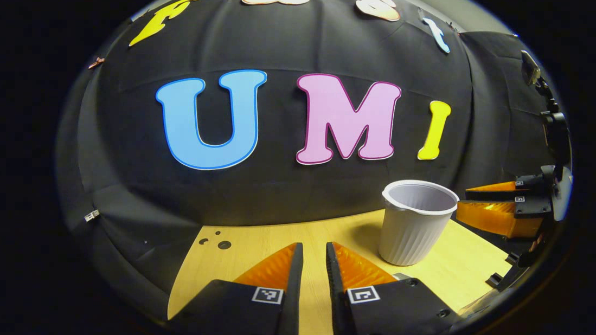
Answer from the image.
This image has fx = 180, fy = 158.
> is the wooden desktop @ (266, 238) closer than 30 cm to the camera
no
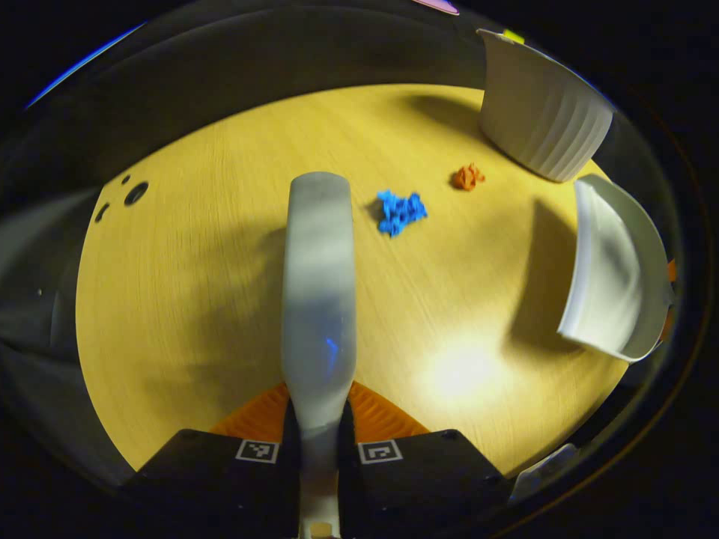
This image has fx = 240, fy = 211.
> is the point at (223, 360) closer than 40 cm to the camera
yes
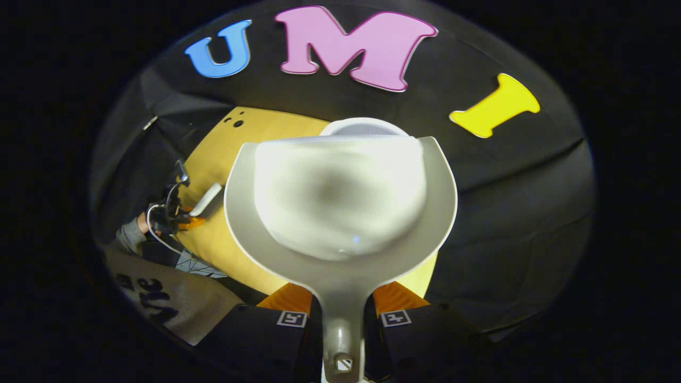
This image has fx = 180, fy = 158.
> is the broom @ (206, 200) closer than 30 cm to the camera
no
